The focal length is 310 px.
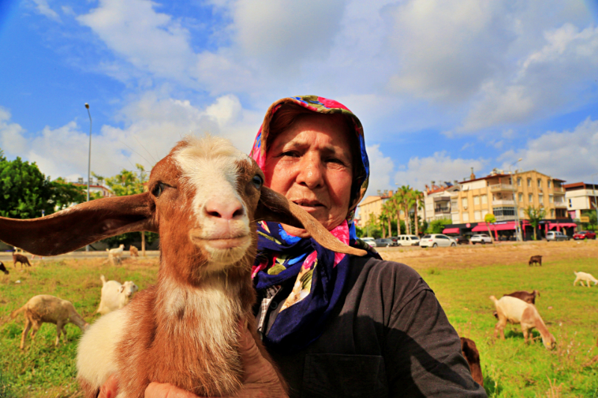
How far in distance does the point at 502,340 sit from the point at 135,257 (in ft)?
49.9

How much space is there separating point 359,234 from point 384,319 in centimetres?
6806

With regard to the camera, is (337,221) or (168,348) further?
(337,221)

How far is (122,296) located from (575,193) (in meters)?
91.0

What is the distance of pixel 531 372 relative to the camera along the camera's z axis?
5.11 m

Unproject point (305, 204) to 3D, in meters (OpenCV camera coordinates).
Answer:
(0.04, 0.04, 2.12)

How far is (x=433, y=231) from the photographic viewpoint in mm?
61344

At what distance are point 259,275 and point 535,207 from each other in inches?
3252

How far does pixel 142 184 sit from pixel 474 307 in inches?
387

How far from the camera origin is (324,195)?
7.07 feet

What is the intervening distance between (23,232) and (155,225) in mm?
547

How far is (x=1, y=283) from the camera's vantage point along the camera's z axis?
7160mm

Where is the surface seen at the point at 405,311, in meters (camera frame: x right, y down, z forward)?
(0.58, 0.62, 1.67)

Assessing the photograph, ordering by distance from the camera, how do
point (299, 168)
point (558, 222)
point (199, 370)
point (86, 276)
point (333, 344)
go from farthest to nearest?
point (558, 222), point (86, 276), point (299, 168), point (333, 344), point (199, 370)

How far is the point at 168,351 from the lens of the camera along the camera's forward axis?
1.37 metres

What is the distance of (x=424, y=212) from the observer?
77.7 meters

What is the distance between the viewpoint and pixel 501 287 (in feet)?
37.1

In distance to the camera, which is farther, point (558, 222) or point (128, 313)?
point (558, 222)

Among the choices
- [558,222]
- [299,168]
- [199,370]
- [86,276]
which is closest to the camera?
[199,370]

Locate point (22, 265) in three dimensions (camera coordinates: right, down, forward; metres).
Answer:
(-9.14, 2.20, 10.09)

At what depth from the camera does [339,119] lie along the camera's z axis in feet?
7.45

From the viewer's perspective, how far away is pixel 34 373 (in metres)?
4.41

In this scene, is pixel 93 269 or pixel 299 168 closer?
pixel 299 168
